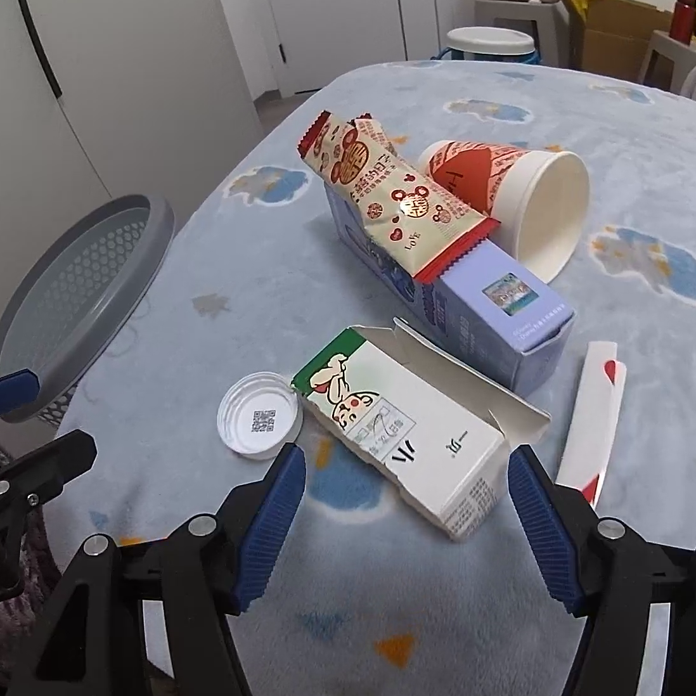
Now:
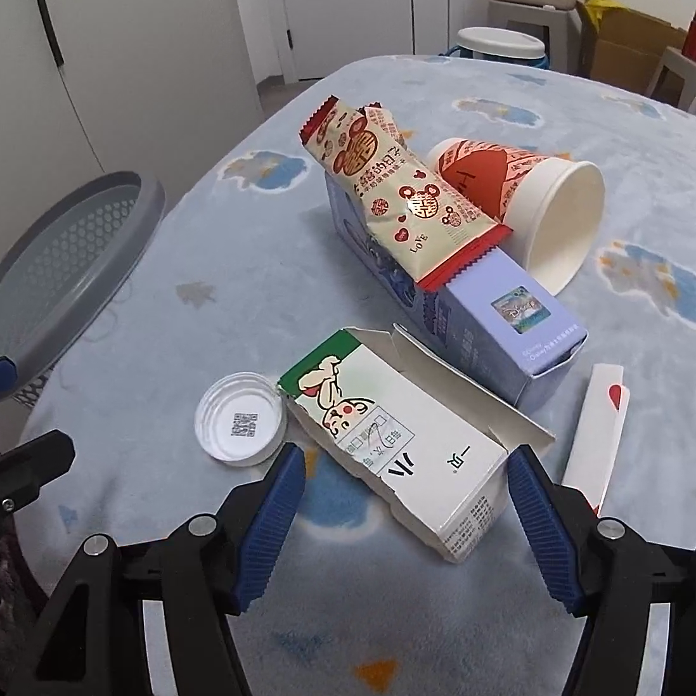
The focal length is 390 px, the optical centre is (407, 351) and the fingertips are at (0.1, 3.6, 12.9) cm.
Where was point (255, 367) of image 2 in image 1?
[272, 367]
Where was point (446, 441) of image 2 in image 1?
[445, 427]
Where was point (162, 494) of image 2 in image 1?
[188, 491]
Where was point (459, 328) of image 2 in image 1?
[455, 316]
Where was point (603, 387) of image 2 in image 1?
[598, 364]
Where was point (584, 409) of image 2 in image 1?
[581, 387]
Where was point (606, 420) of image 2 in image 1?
[603, 396]
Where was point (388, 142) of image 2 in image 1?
[379, 151]
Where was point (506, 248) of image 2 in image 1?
[495, 240]
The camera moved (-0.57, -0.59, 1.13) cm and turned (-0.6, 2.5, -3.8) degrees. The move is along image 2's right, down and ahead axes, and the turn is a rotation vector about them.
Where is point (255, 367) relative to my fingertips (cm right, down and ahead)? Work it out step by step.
Match in image 1: (272, 367)
Lens distortion: small
Corrected for the turn = (272, 367) rotated by (0.6, -2.5, 3.8) degrees = (252, 353)
Shift in y = 353 − 367 = -14 px
Pixels from centre = 353 − 351 = 2 px
Depth = (focal length × move down − pixels from centre × move ahead) / shift = (390 × (-0.59) − 2 × 1.13) / (-14) = (-230.1 − 2.26) / (-14) = -232.36 / (-14) = 16.6 cm
Right of the camera ≈ -6.8 cm
Down from the camera ≈ 0.7 cm
Offset = (right, down, depth) − fingertips = (-6.8, 0.7, 16.6) − (0.1, 3.6, 12.9) = (-6.9, -2.9, 3.7) cm
Between the fingers? no
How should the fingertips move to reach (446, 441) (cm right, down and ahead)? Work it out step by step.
Match in image 1: (445, 427)
Lens distortion: too large to triangulate
Depth ≈ 12.2 cm
Right of the camera = (x − centre x) × depth / focal length = (446 − 407) × 12.2 / 390 = 1.2 cm
Down from the camera = (y − centre y) × depth / focal length = (441 − 351) × 12.2 / 390 = 2.8 cm
Offset = (right, down, depth) − fingertips = (1.2, 2.8, 12.2) − (0.1, 3.6, 12.9) = (1.1, -0.8, -0.7) cm
Between the fingers? yes
